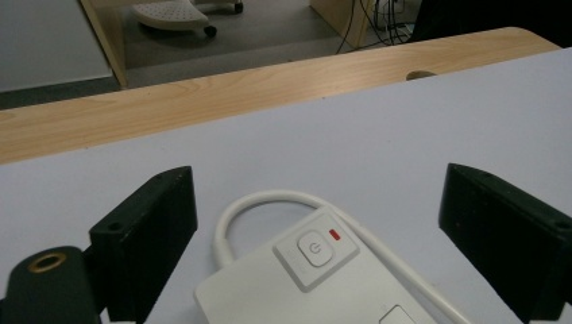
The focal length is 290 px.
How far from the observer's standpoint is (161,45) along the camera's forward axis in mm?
1547

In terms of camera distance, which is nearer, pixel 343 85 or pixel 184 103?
pixel 184 103

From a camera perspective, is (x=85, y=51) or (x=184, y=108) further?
(x=85, y=51)

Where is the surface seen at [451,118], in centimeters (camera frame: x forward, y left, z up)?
(26.6, -15.1, 4.0)

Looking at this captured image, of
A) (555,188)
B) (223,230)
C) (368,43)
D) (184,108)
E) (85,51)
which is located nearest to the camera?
(223,230)

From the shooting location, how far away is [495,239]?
0.252 feet

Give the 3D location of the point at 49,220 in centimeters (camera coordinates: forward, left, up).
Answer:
(18.3, 15.0, -3.7)

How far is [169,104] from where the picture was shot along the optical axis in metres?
0.291

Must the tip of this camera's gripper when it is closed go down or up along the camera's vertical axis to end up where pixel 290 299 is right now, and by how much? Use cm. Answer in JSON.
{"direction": "down", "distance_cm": 5.7}

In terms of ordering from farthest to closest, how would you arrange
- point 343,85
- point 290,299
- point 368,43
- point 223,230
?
point 368,43 > point 343,85 > point 223,230 > point 290,299

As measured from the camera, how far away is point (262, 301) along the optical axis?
0.444 ft

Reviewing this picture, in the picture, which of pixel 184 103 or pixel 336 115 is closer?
pixel 336 115

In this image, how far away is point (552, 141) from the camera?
25.2 centimetres

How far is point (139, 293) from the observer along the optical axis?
0.067 m

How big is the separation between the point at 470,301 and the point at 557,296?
119 millimetres

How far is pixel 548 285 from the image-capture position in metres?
0.064

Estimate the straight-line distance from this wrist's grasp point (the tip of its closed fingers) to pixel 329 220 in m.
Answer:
0.057

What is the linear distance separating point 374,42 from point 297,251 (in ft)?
5.536

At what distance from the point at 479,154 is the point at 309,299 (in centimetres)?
19.2

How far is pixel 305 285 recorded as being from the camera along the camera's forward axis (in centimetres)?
13.9

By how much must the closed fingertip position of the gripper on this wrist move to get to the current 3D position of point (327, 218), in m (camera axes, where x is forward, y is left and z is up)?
(0.050, -0.013, -0.024)

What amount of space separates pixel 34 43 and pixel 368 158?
1.321 m

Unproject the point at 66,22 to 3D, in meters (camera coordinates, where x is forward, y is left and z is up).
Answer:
(1.026, 0.776, 0.495)

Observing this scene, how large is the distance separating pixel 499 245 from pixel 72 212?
0.735 ft

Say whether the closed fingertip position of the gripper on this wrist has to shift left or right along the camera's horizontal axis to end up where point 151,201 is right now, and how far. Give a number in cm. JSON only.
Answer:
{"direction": "left", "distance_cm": 4.4}

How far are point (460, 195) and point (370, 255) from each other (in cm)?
7.5

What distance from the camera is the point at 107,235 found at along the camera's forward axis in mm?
60
